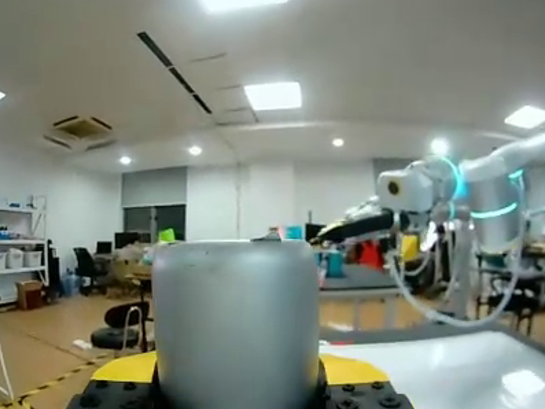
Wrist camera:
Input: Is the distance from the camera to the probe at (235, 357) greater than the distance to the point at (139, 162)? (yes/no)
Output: No
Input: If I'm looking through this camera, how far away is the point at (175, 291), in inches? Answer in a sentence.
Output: Relative to the camera, the point at (175, 291) sits at a depth of 2.9 in.
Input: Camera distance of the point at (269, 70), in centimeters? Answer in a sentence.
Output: In this image, the depth of the point at (269, 70) is roughly 269.5 cm.
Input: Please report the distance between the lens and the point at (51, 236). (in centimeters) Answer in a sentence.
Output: The point at (51, 236) appears at a camera distance of 383.3 cm.
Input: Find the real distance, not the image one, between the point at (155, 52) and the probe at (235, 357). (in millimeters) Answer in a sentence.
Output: The straight-line distance between the point at (155, 52) and the probe at (235, 357) is 2723 mm.
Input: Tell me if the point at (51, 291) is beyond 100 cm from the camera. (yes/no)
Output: Yes
